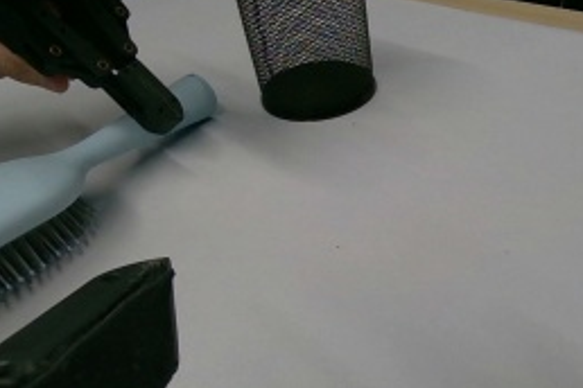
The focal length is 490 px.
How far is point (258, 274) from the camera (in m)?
0.229
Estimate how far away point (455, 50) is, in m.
0.381
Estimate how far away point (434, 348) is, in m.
0.188
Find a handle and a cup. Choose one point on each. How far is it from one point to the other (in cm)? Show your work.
Handle: at (120, 138), depth ≈ 28.9 cm
Cup: at (301, 3), depth ≈ 28.1 cm
Gap across the image ≈ 13.2 cm
Depth gap = 28.9 − 28.1 = 0.8 cm
Total distance = √(gap across the image² + depth gap²) = √(13.2² + 0.8²) = 13.2 cm
